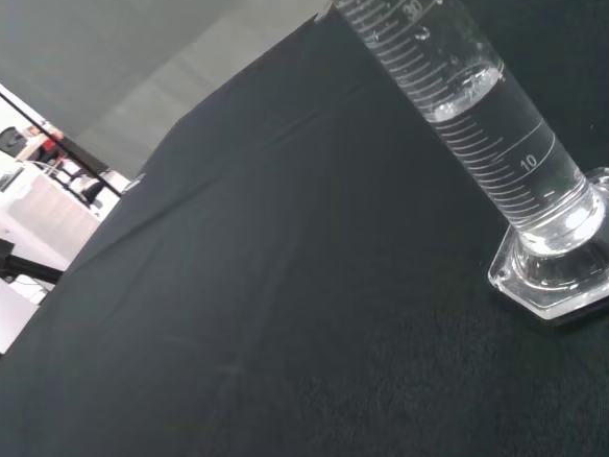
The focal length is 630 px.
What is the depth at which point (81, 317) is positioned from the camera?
23.32 inches

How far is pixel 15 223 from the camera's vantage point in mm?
2688

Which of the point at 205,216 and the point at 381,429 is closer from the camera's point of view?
the point at 381,429

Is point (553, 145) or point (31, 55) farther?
point (31, 55)

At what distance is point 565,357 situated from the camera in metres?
0.186

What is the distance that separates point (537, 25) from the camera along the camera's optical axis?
350mm

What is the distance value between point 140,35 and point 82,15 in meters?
0.173

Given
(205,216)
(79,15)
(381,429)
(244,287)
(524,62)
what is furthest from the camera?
(79,15)

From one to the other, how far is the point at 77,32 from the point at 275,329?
184.7 cm

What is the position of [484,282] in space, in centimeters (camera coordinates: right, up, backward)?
(6.5, -2.0, -23.3)

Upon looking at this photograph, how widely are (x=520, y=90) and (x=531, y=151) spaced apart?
18 mm

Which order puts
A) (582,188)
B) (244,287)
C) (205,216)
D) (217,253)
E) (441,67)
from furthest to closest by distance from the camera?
(205,216) > (217,253) > (244,287) > (582,188) > (441,67)

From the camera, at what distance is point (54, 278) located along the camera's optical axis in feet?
2.765

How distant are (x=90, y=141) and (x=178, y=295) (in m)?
1.890

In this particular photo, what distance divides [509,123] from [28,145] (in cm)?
739.6

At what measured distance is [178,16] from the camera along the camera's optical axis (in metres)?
1.802

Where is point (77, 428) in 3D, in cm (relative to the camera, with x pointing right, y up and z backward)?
(-14.5, -12.8, -41.0)

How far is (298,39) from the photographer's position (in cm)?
77.8

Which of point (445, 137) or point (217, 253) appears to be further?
point (217, 253)

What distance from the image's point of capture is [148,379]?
1.261 ft

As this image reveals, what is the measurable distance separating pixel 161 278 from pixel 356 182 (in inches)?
8.21

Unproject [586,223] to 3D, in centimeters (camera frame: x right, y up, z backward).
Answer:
(8.6, 0.1, -19.6)

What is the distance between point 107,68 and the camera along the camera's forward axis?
6.536 ft
